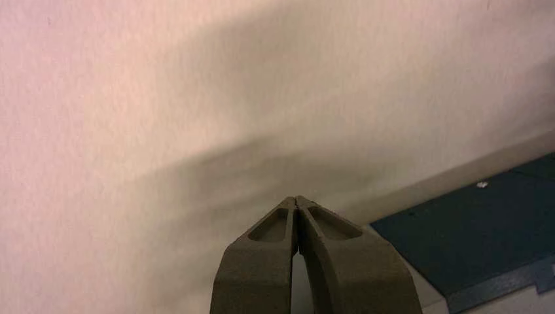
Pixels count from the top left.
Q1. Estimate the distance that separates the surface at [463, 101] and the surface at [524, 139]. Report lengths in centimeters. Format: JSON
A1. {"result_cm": 5.3}

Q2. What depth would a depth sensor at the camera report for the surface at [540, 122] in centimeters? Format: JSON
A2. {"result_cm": 18.8}

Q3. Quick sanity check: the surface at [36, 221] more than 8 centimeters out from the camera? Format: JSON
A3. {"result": true}

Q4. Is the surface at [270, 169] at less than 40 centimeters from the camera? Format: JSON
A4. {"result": true}

